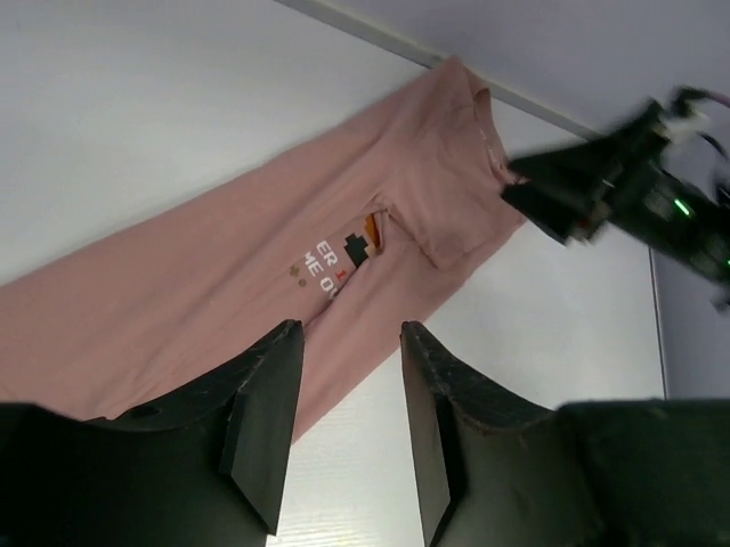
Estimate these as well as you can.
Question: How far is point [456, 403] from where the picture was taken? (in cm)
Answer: Its depth is about 7.8 centimeters.

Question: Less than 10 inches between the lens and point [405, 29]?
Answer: No.

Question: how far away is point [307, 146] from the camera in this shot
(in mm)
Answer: Maybe 473 millimeters.

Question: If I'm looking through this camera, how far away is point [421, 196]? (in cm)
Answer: 53.6 centimeters from the camera.

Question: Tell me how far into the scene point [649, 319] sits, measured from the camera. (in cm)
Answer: About 74.0 centimeters.

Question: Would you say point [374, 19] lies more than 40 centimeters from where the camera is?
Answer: Yes.

